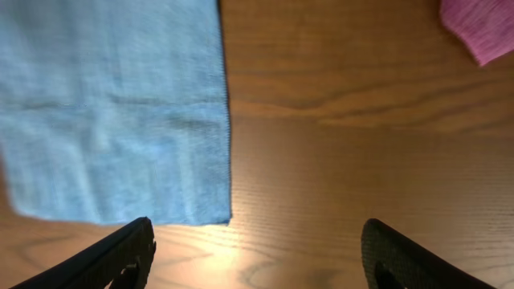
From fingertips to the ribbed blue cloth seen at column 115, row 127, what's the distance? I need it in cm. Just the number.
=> 27.8
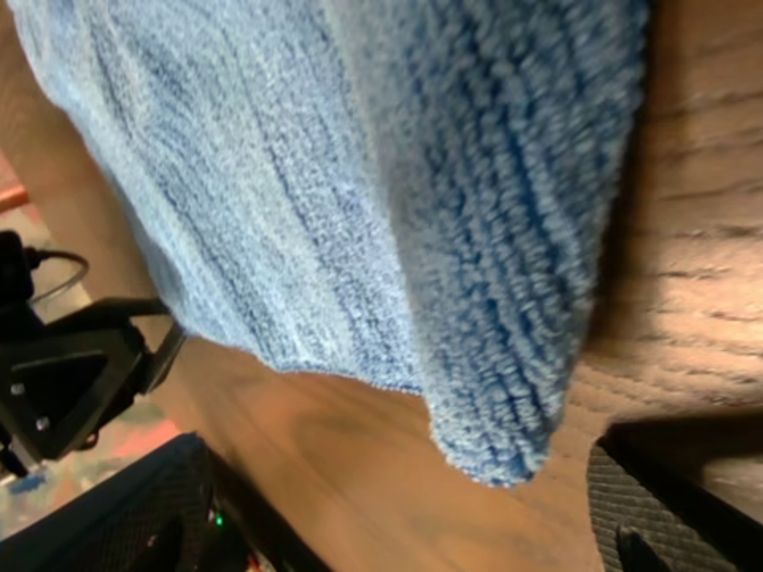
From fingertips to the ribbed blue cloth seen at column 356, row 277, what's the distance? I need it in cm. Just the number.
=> 4.5
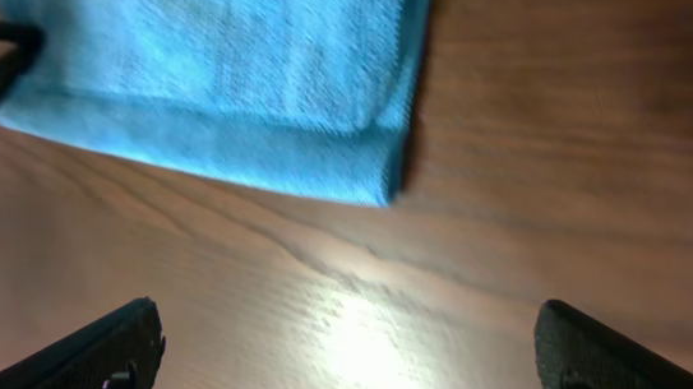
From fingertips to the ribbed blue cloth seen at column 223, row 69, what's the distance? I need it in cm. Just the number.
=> 16.0
